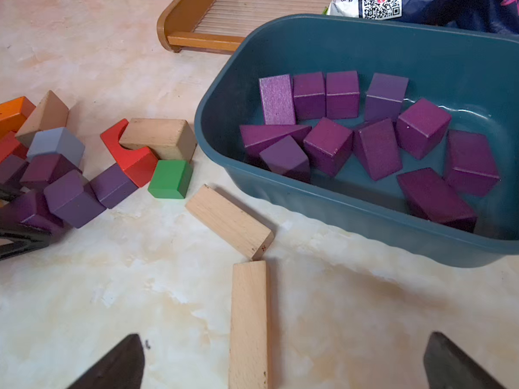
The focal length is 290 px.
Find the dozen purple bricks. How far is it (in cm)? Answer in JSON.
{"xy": [329, 144], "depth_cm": 22.9}
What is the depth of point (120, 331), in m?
0.21
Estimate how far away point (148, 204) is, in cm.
26.5
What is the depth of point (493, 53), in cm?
22.0
